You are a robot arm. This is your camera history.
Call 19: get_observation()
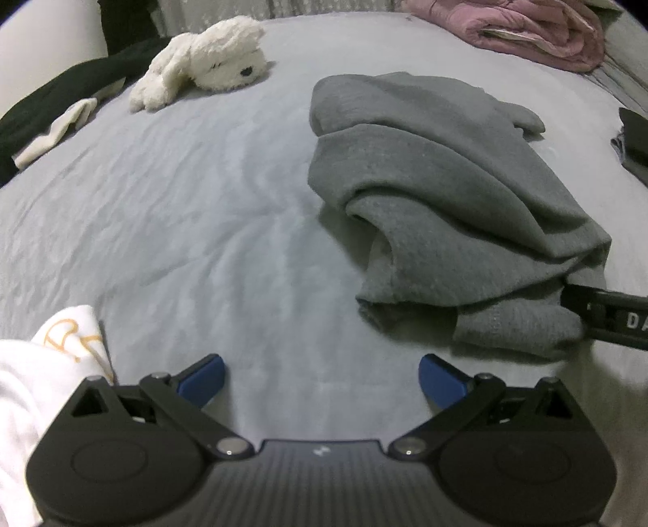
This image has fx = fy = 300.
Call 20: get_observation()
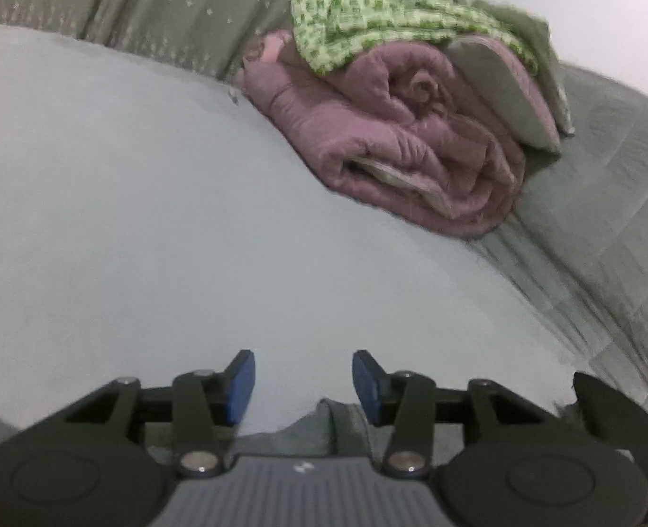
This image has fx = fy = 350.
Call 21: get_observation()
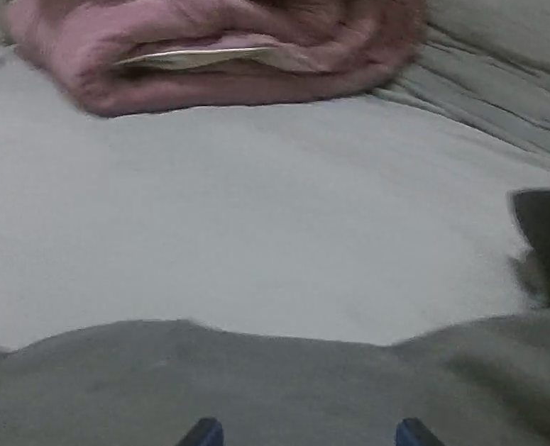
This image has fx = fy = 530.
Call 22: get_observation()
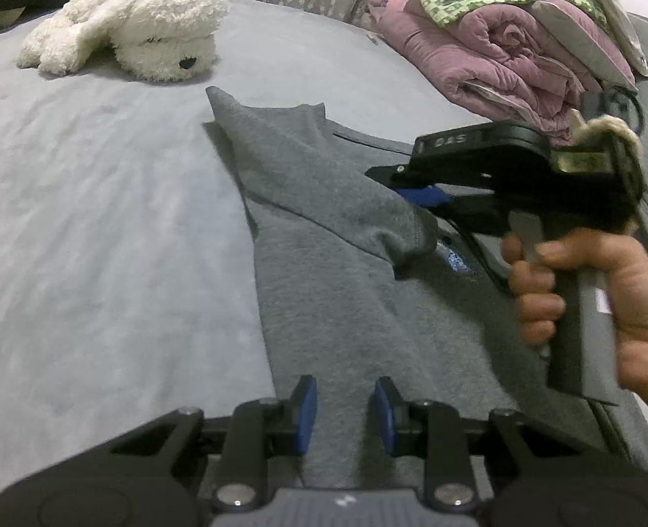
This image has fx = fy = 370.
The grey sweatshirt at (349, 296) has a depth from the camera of 8 inches.
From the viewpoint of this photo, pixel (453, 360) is 8 inches away.
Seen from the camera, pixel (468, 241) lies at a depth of 12 inches.
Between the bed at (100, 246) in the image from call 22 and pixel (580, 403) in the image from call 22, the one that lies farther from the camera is pixel (580, 403) in the image from call 22.
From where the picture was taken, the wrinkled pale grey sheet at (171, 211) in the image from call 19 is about 8 inches away.
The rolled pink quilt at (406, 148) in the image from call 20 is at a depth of 21 inches.
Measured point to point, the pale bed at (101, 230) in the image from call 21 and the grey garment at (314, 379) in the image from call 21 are 7 inches apart.
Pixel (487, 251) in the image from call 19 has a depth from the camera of 5 inches.
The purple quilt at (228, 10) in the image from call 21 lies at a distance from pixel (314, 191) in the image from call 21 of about 12 inches.
